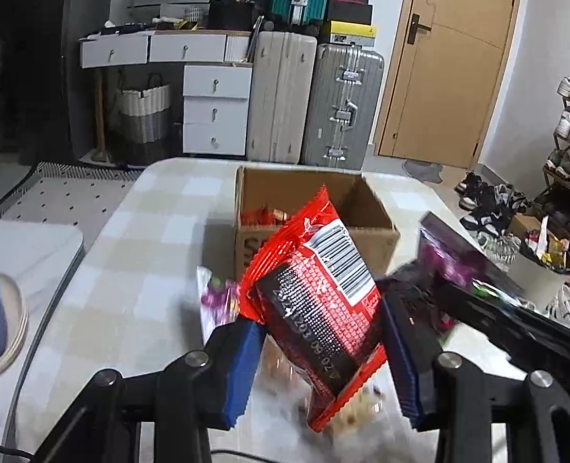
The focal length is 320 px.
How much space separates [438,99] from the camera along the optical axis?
224.4 centimetres

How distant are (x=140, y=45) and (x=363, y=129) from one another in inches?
53.60

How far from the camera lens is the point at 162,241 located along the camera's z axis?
0.53 meters

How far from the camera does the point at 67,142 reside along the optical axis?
1673 millimetres

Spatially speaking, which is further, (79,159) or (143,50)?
(79,159)

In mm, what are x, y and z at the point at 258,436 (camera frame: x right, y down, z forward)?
(-33, 214, 282)

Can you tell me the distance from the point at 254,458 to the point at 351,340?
0.25 m

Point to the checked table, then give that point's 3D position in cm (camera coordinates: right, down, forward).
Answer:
(136, 265), at (-24.0, 5.5, 47.3)

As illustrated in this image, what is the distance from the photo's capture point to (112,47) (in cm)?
136.0

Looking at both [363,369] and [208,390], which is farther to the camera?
[363,369]

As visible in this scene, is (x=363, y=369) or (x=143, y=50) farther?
(x=143, y=50)

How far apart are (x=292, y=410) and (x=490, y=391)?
0.971ft

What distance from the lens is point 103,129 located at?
1.81 metres

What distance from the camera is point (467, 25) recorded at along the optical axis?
1.85 meters

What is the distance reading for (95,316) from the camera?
1.245 ft

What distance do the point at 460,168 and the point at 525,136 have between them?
2.357 ft

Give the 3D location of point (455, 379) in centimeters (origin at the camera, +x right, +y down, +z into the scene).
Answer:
(4.2, 3.8, 6.5)

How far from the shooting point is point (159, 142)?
180.2 cm

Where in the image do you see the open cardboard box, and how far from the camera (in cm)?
[368,202], 49.9 cm
